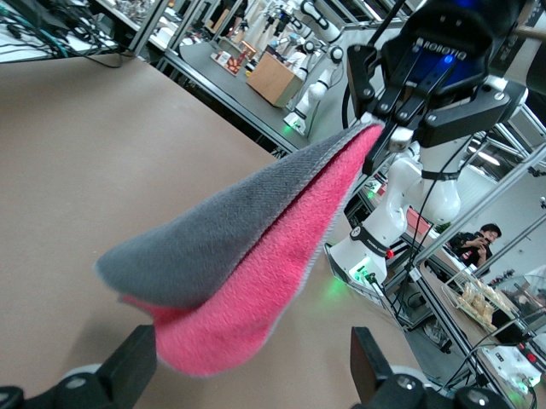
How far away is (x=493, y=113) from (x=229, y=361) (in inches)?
12.22

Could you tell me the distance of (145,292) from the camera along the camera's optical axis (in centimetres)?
24.2

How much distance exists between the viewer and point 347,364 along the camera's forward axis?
0.682 m

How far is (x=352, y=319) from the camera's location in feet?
2.811

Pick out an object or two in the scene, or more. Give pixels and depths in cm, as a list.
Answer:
- towel (246,256): 21.2 cm

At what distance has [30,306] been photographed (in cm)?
35.8

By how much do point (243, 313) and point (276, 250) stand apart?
0.150ft

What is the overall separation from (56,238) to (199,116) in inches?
37.15

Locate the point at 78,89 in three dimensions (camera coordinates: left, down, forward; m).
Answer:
(0.486, -0.294, 0.807)

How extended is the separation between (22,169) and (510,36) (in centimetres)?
65.1

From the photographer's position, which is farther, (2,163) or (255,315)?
(2,163)

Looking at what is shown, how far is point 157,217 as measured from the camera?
24.80 inches

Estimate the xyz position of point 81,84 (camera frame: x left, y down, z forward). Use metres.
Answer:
(0.496, -0.316, 0.836)

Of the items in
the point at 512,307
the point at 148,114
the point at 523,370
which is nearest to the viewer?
the point at 148,114

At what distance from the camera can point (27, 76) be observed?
2.295 ft

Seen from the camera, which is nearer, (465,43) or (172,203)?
(465,43)

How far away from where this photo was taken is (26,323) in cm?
34.3

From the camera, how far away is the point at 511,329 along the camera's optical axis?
5.876ft
